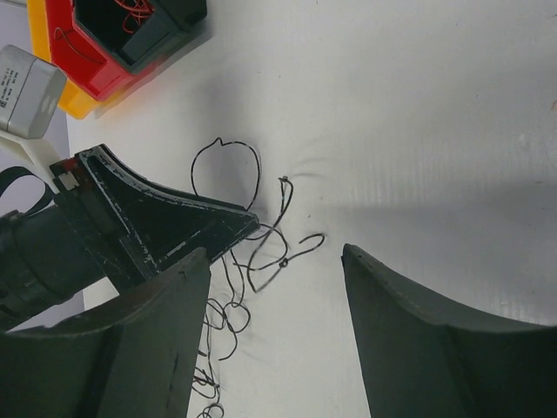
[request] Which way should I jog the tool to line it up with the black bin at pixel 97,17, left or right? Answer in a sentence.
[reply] From the hand's current position, the black bin at pixel 97,17 is to the left.
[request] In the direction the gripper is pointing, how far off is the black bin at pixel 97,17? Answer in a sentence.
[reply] The fingertips would draw even with the black bin at pixel 97,17 after a forward move of 272 mm.
